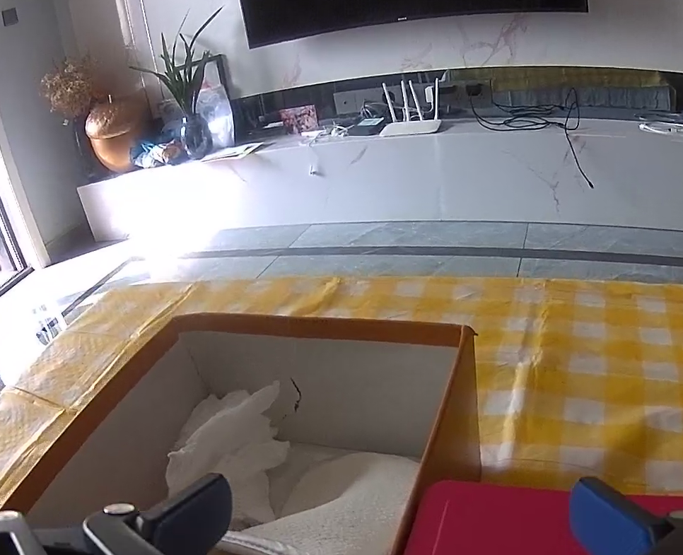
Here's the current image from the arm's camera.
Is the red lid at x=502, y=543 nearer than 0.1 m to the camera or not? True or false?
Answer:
False.
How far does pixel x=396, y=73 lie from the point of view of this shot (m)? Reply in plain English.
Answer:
The z-distance from the camera to pixel x=396, y=73 is 1.78 m.
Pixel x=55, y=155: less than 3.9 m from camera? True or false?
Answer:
True.
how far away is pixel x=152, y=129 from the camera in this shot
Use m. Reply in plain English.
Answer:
Seen from the camera, pixel x=152, y=129 lies at a depth of 2.21 m.
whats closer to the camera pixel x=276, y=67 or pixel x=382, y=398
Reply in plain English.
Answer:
Pixel x=276, y=67 and pixel x=382, y=398 differ in depth, and the closer of them is pixel x=382, y=398.
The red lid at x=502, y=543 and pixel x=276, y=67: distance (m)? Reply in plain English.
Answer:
The distance separating the red lid at x=502, y=543 and pixel x=276, y=67 is roughly 2.03 m.
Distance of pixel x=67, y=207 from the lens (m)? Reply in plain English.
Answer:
Pixel x=67, y=207 is at a depth of 2.39 m.
